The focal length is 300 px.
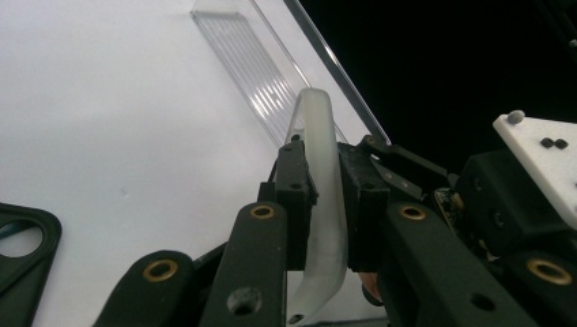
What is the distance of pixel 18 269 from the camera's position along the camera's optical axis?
13.8 cm

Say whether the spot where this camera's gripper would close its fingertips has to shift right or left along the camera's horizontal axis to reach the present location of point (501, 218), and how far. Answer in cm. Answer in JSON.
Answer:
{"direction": "right", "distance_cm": 8.4}

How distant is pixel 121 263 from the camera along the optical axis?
17.8cm

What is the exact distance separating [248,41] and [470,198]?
1.037 feet

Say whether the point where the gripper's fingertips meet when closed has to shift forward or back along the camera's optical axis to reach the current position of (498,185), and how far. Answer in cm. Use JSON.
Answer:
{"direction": "forward", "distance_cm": 1.9}

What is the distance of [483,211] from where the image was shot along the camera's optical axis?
0.139m

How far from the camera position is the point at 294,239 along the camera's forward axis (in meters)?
0.082

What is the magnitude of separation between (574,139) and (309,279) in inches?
4.80

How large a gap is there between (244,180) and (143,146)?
90mm

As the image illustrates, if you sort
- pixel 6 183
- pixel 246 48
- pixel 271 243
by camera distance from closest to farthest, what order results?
1. pixel 271 243
2. pixel 6 183
3. pixel 246 48

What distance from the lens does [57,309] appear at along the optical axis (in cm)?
15.1

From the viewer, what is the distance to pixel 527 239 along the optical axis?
120 mm

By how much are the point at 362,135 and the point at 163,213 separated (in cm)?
34.9

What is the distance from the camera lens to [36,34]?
0.203 metres

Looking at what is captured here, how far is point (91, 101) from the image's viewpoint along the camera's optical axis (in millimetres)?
209

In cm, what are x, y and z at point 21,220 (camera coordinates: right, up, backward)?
(-13.4, -2.8, -14.7)

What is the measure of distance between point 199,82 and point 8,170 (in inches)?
6.50

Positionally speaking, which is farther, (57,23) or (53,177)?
(57,23)

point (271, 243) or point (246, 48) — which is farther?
point (246, 48)

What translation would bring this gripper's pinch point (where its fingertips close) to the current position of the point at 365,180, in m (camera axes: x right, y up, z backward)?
(0.012, -0.003, 0.028)

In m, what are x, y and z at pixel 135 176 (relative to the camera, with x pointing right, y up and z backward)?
(-0.108, -0.009, -0.207)

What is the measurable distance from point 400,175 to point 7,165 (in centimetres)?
22.4

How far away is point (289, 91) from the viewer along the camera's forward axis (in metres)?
0.385

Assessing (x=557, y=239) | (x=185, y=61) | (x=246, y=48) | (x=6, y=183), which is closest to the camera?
(x=557, y=239)

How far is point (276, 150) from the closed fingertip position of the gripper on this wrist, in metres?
0.211

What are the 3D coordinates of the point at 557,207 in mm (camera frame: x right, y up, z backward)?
(99, -16, -108)

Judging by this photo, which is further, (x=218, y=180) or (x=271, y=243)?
(x=218, y=180)
